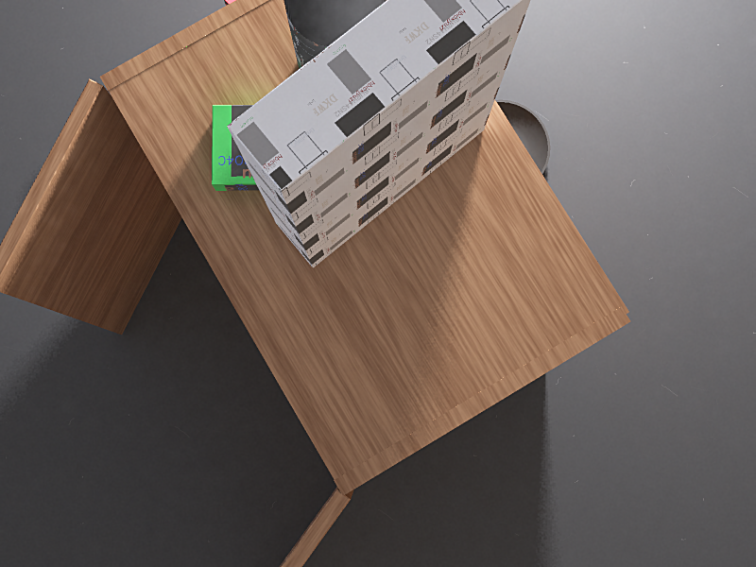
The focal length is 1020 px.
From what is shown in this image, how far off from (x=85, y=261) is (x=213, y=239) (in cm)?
24.3

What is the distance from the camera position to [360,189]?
0.74 metres

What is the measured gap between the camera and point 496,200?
34.88 inches

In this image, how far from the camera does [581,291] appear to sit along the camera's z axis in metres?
0.88

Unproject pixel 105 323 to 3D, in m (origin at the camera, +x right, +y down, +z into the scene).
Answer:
(-0.329, 0.048, 1.225)

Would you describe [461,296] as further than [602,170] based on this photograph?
No

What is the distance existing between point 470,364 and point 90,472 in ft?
2.10

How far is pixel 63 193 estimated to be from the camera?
92.6 cm

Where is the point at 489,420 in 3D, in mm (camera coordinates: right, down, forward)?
(144, 175, 1302)

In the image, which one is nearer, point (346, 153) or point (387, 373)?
point (346, 153)

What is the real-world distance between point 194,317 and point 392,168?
630 mm

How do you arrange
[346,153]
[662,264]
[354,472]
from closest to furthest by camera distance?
1. [346,153]
2. [354,472]
3. [662,264]

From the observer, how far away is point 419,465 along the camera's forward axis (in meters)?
1.29

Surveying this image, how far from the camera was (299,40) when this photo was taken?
0.77 m

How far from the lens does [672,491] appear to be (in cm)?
129.0

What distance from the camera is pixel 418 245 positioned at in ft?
2.89

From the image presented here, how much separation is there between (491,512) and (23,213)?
0.70 m

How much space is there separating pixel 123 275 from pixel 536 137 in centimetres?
55.9

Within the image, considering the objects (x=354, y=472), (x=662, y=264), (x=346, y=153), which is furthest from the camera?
(x=662, y=264)

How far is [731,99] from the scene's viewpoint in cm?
136.1

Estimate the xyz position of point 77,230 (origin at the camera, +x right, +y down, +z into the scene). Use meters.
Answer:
(-0.296, -0.053, 1.001)

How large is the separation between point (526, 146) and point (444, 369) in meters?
0.56
